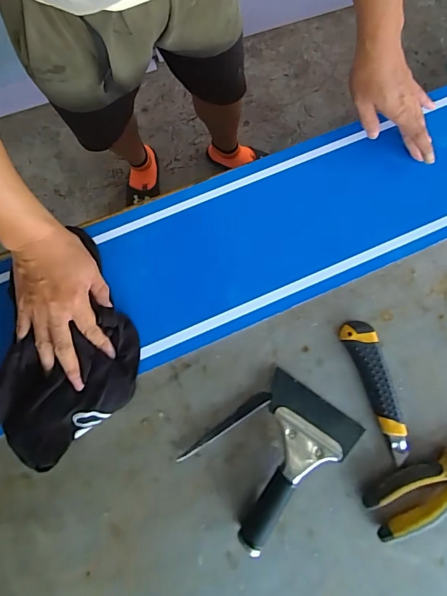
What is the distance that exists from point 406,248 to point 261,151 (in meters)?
0.852

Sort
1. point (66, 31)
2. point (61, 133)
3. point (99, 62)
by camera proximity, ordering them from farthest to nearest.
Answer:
point (61, 133), point (99, 62), point (66, 31)

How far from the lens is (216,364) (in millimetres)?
548

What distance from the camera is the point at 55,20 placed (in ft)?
1.444

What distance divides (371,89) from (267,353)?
35.6cm

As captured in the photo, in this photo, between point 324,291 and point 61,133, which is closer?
point 324,291

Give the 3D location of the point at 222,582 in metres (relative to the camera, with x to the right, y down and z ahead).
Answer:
(-0.003, 0.306, 0.555)

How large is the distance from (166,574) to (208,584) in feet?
0.162

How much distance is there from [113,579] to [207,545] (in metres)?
0.112

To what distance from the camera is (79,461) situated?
1.774ft

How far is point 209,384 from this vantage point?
1.798 feet

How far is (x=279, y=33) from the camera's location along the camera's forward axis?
1.292 meters

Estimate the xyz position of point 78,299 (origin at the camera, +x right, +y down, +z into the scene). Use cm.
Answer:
(-16.7, -0.5, 47.2)

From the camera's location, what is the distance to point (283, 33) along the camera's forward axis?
129.2 centimetres

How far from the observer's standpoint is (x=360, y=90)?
45.8 cm

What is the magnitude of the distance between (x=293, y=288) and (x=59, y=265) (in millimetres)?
300

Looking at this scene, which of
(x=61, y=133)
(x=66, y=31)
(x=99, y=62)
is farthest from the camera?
(x=61, y=133)

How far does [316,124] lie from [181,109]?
471 mm

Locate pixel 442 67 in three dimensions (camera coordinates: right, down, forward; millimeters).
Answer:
(793, -831, 1314)

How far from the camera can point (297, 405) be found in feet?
1.772

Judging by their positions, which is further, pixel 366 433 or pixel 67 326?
pixel 366 433

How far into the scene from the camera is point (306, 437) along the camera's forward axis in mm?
531

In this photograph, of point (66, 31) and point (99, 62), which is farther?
point (99, 62)
